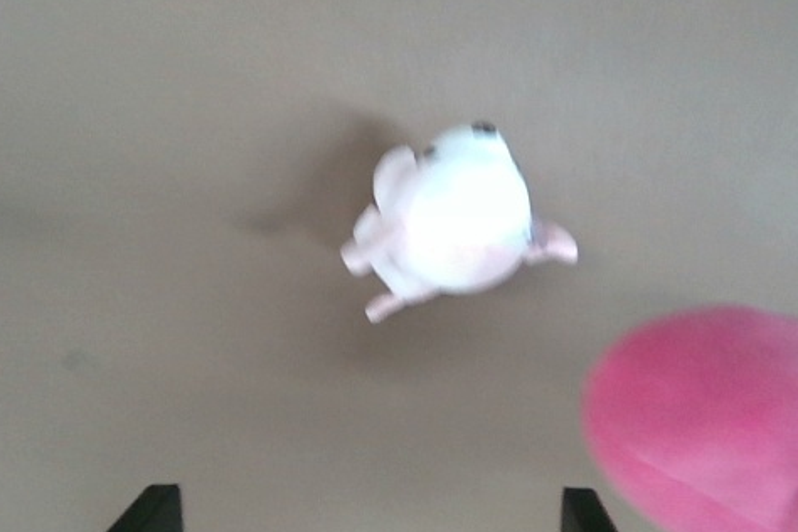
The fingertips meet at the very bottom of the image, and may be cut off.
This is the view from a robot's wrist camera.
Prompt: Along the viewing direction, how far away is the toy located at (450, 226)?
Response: 41.4 cm.

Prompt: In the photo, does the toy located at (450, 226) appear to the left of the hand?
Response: No.

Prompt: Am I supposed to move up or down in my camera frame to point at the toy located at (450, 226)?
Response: Up.

